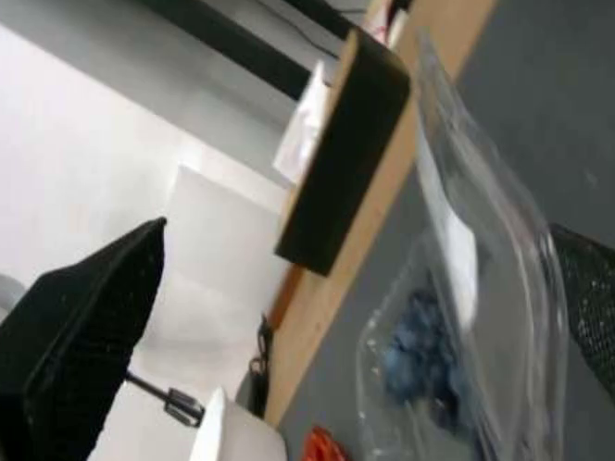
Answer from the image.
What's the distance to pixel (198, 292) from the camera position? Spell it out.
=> eighty-three centimetres
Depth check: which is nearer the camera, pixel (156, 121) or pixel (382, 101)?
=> pixel (382, 101)
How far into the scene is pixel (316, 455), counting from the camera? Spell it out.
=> forty centimetres
